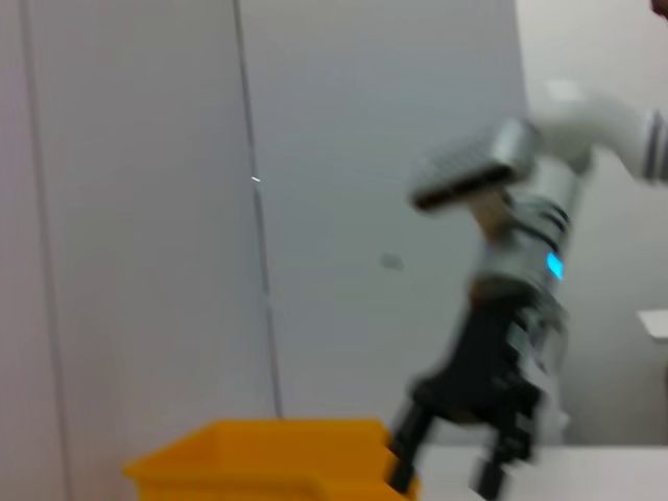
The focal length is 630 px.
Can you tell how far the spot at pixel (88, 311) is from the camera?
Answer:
around 25.5in
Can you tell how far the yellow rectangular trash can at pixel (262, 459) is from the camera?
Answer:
around 24.9in
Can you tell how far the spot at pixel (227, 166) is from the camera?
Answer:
around 36.1in
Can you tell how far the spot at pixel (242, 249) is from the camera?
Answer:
around 36.5in
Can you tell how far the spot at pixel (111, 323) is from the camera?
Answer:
around 26.5in
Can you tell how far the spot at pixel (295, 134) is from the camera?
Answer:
around 37.8in
